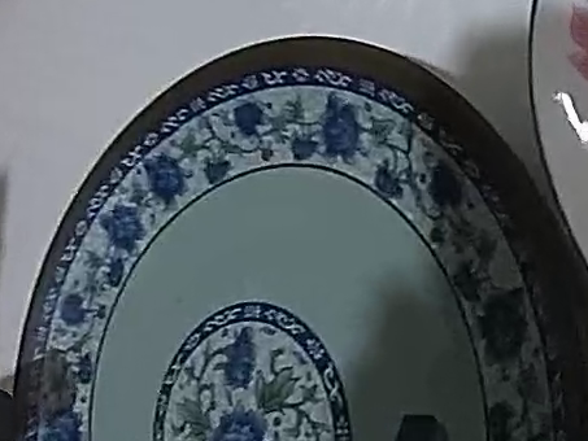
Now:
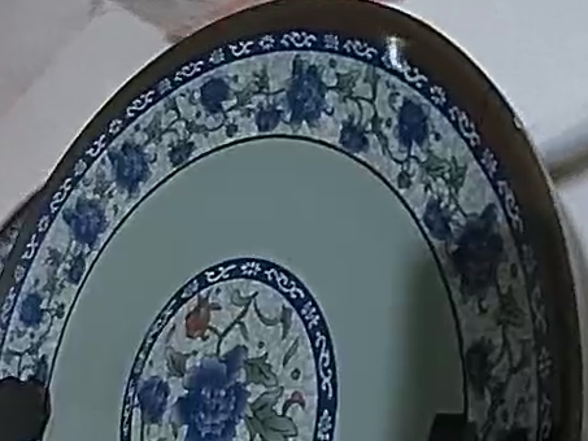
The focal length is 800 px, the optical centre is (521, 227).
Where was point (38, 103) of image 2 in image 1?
out of view
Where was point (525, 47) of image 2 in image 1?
out of view
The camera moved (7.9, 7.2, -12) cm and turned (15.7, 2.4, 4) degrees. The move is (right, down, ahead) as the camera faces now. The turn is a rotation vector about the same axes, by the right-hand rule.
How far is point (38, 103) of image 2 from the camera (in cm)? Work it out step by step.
Same point in image 1: out of view, so can't triangulate
Depth by eye ~ 44.6 cm
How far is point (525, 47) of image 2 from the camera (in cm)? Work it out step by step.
Same point in image 1: out of view, so can't triangulate
Depth by eye ~ 25.7 cm
